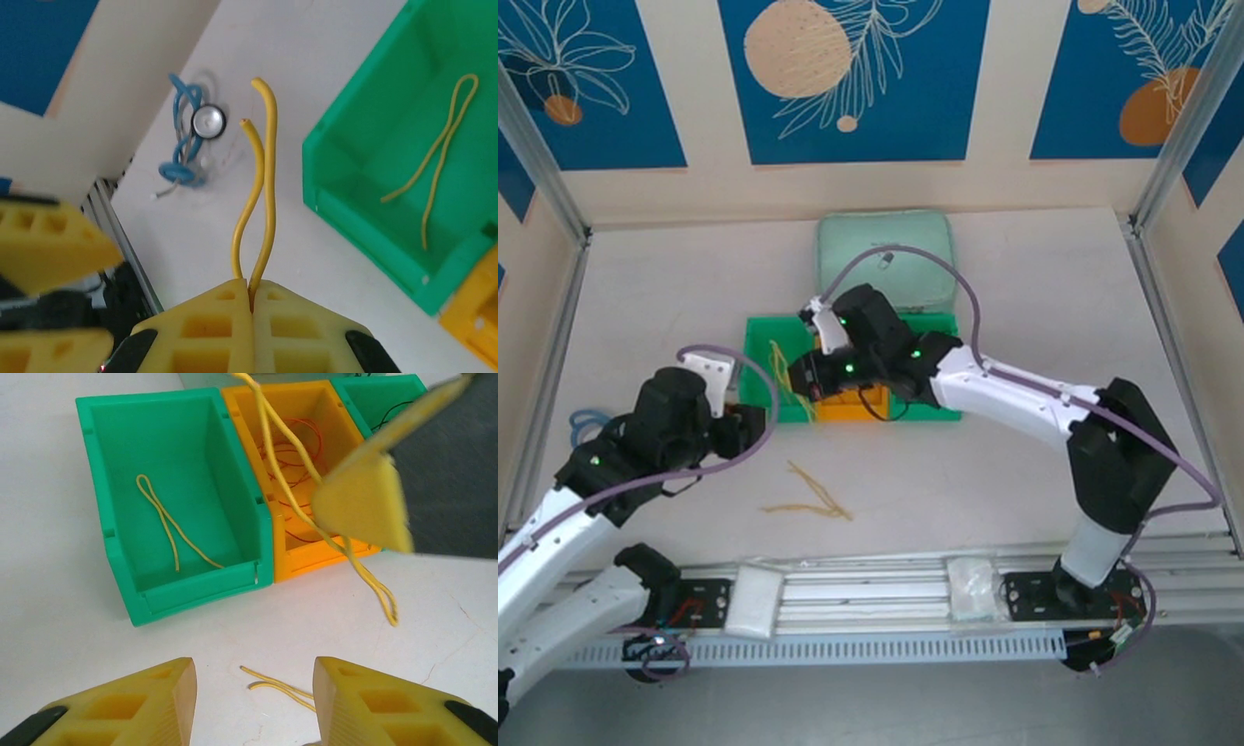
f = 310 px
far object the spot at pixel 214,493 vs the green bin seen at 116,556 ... spot at pixel 214,493
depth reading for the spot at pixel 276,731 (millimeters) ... 252
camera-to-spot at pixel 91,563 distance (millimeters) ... 271
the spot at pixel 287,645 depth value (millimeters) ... 281
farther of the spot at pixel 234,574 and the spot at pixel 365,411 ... spot at pixel 365,411
